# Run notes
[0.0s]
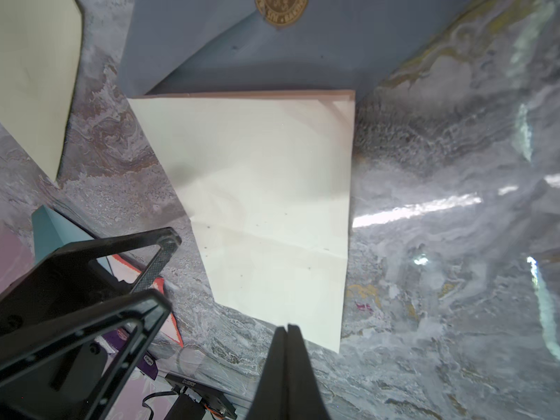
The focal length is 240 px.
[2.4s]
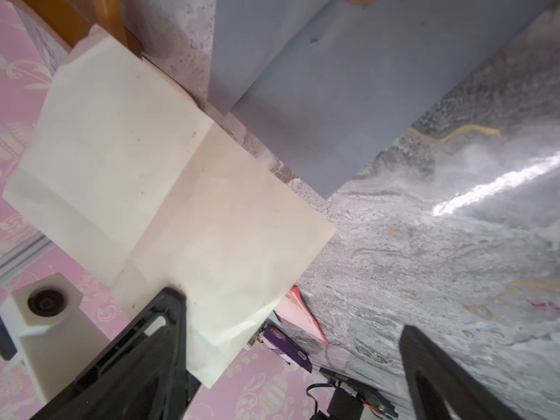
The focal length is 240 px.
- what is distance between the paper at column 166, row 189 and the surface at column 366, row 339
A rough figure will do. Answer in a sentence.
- The direct distance between the paper at column 166, row 189 and the surface at column 366, row 339 works out to 29 centimetres.
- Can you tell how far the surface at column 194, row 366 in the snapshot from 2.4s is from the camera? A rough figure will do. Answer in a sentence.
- Measured from the camera, the surface at column 194, row 366 in the snapshot from 2.4s is 15 centimetres away.
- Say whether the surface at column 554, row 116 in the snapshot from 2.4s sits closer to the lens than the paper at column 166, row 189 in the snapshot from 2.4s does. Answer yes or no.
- yes
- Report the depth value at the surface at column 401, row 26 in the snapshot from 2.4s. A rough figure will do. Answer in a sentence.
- From where the picture was taken, the surface at column 401, row 26 in the snapshot from 2.4s is about 9 centimetres away.
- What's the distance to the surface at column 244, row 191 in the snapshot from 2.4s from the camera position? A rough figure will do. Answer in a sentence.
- The surface at column 244, row 191 in the snapshot from 2.4s has a depth from the camera of 13 centimetres.
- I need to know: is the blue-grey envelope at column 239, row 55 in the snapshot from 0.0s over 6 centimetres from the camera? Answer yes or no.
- yes
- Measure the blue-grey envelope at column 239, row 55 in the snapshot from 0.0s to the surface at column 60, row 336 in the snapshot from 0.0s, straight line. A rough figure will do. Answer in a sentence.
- The segment joining the blue-grey envelope at column 239, row 55 in the snapshot from 0.0s and the surface at column 60, row 336 in the snapshot from 0.0s has a length of 14 centimetres.
